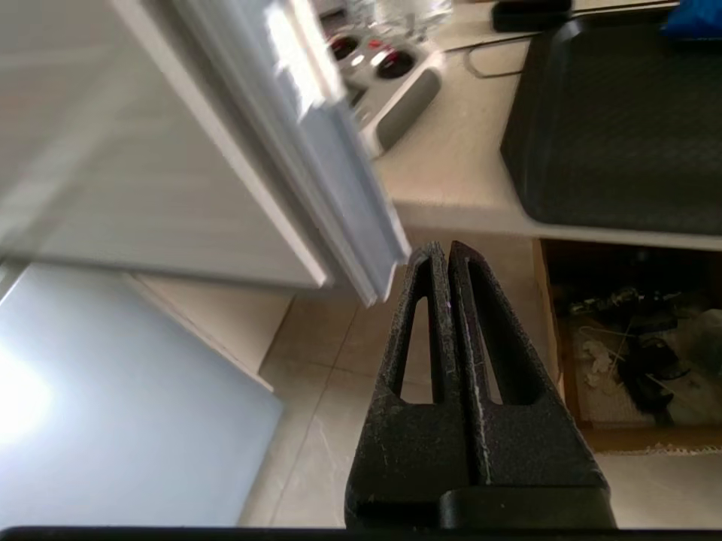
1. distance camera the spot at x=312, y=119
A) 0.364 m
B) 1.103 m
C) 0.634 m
A
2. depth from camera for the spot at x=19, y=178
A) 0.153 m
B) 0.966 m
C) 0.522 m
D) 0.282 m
C
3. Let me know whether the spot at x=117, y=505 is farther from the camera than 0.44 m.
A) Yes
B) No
A
